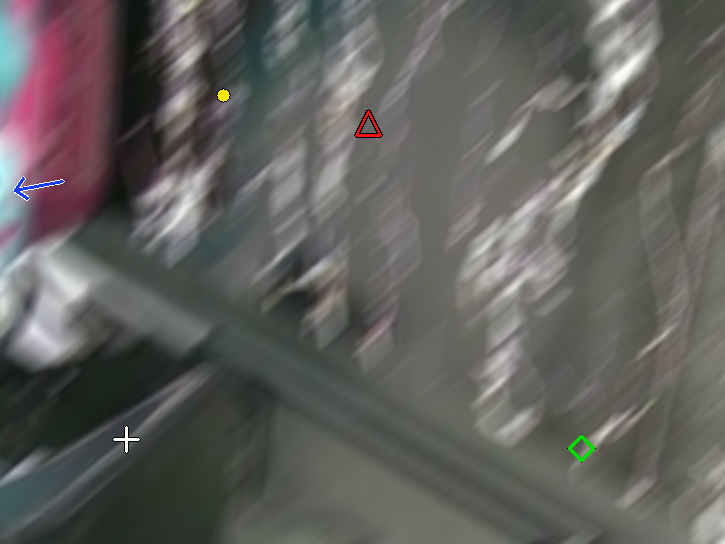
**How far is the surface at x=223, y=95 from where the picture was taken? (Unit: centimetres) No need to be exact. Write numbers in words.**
sixty-one centimetres

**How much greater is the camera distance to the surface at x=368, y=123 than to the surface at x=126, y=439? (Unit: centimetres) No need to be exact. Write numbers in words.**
forty-one centimetres

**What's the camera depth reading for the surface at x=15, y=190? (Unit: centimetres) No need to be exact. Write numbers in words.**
sixty-five centimetres

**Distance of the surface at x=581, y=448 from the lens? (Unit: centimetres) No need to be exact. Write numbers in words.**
forty-five centimetres

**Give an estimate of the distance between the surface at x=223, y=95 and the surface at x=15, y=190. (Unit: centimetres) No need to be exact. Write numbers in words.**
thirteen centimetres

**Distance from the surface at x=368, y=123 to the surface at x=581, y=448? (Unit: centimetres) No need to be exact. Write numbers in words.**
nineteen centimetres

